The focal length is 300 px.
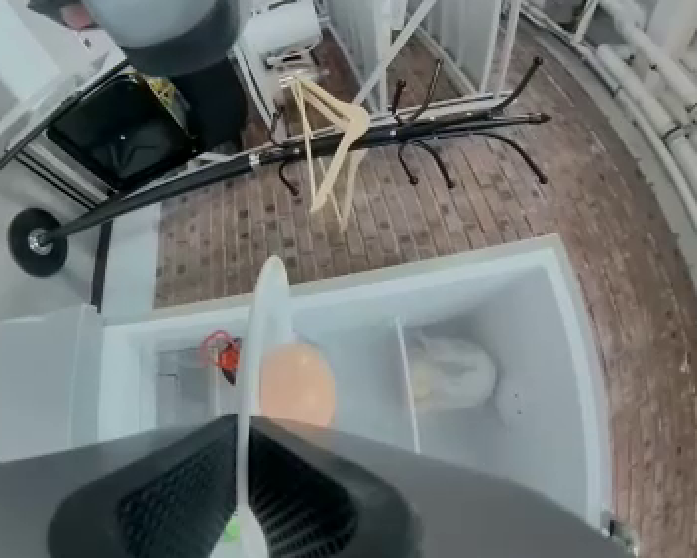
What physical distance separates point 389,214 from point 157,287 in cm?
99.2

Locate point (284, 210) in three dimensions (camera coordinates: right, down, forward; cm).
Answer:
(-25.0, -27.7, 116.9)

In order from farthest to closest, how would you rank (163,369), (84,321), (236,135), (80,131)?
(236,135) > (80,131) > (163,369) > (84,321)

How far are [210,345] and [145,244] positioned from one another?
0.895m

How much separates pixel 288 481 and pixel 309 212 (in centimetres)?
113.7

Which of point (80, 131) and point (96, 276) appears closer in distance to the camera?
point (80, 131)

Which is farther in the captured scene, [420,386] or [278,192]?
[278,192]

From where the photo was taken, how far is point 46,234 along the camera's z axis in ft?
2.432

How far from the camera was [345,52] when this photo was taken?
1393 millimetres

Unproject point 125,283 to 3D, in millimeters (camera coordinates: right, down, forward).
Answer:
(-942, 24, 1045)

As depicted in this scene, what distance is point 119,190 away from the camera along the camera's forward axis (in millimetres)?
952

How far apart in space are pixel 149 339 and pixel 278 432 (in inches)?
21.02

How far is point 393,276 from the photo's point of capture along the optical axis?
17.95 inches

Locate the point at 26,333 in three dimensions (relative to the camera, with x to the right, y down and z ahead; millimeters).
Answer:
(-656, 123, 386)

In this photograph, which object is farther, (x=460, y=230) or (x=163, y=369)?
(x=460, y=230)

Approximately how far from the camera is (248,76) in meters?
0.886

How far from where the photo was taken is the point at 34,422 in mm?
323

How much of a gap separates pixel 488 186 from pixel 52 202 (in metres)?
1.788

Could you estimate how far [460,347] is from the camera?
2.219 ft

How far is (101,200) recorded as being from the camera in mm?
1029

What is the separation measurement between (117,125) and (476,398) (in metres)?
1.267

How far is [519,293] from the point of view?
1.705 ft

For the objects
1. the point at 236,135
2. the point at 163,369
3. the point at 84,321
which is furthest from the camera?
the point at 236,135
